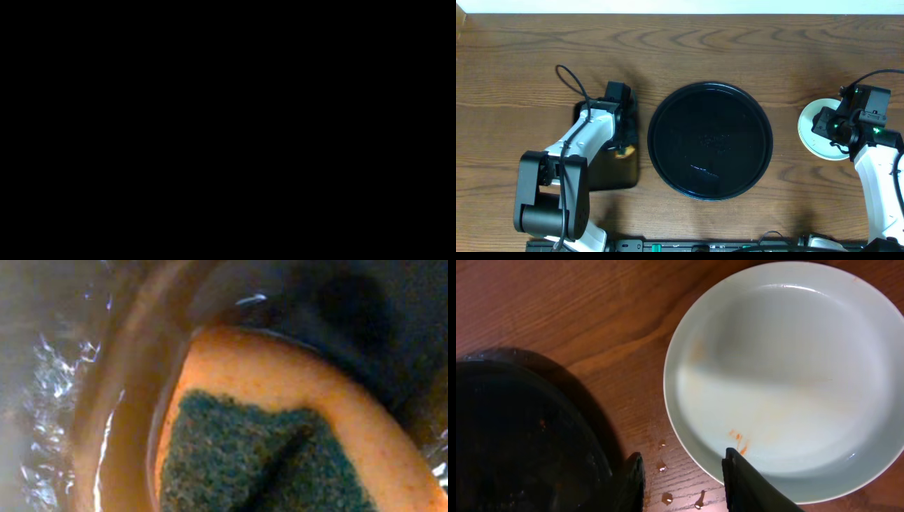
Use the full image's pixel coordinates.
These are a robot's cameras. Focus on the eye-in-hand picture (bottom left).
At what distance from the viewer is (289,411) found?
9.3 cm

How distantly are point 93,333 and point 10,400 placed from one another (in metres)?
0.025

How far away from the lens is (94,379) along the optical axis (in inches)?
3.81

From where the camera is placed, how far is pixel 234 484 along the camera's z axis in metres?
0.091

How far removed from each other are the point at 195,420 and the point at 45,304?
40mm

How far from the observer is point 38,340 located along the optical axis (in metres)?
0.090

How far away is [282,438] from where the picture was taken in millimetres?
93

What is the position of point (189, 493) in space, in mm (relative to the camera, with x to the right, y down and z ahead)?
(-8, 23, 90)

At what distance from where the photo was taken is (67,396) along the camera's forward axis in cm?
9.6

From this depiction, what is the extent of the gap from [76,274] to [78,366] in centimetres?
2.1

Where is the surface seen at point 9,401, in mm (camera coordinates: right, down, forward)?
(-50, 4, 94)

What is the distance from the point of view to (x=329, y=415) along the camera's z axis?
0.094 meters

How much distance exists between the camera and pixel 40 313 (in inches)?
3.47
